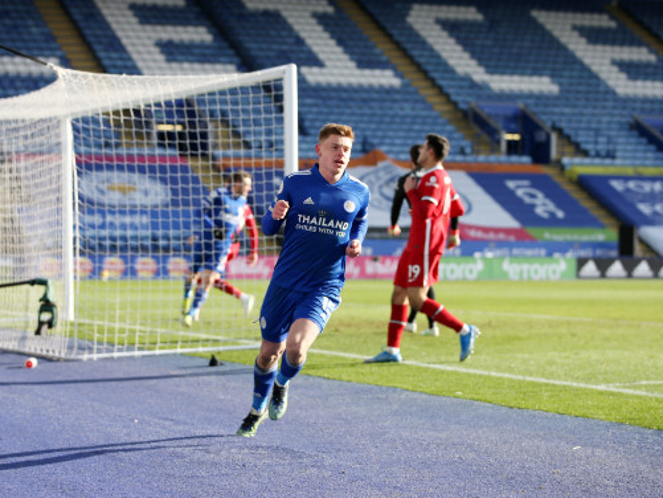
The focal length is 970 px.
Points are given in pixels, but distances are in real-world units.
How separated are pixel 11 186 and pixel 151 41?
25002 mm

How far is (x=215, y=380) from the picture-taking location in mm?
8263

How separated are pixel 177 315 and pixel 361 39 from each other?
28.3 metres

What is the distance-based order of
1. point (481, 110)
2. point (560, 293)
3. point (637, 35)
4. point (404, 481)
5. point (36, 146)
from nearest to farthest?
point (404, 481)
point (36, 146)
point (560, 293)
point (481, 110)
point (637, 35)

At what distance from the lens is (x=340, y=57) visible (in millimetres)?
39890

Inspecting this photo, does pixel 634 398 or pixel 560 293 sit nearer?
pixel 634 398

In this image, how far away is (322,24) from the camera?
1633 inches

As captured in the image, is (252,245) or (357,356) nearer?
(357,356)

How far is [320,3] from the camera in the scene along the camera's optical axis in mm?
42874

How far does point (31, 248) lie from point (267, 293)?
291 inches

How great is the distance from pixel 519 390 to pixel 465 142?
3035cm

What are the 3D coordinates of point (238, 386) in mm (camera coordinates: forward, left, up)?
(7947, 762, -1127)

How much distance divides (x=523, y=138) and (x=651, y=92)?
7714mm

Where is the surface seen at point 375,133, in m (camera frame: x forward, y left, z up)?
(36.57, -1.65, 4.37)

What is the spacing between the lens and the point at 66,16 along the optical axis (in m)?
37.7

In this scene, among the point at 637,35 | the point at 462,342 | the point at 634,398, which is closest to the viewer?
the point at 634,398

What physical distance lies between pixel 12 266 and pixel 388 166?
23101 millimetres

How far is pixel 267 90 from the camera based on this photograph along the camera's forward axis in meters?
37.3

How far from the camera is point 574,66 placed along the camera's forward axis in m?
43.6

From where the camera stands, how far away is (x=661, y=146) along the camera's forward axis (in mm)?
40719

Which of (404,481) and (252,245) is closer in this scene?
(404,481)

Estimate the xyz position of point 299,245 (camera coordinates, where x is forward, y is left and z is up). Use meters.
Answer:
(5.72, 0.19, 0.02)

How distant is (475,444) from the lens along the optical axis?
558cm
